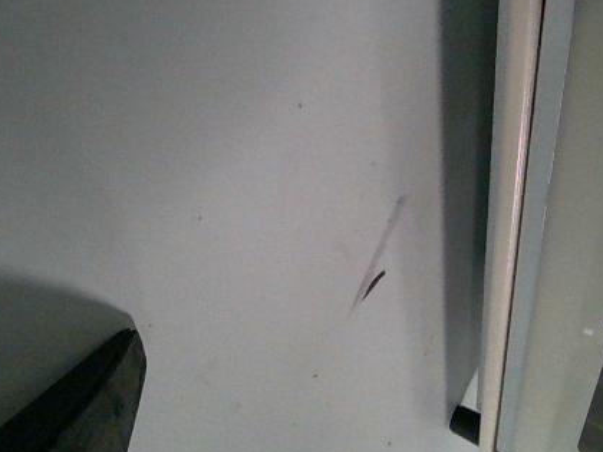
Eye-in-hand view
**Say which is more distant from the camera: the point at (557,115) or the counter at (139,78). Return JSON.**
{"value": "point at (557,115)"}

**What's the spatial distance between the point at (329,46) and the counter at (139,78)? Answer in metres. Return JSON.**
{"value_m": 0.049}

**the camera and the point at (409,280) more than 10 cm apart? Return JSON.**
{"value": true}

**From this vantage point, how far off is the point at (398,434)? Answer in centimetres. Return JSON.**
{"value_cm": 24.9}

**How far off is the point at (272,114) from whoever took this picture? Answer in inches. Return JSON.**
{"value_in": 4.4}

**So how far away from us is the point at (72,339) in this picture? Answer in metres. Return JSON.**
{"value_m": 0.088}

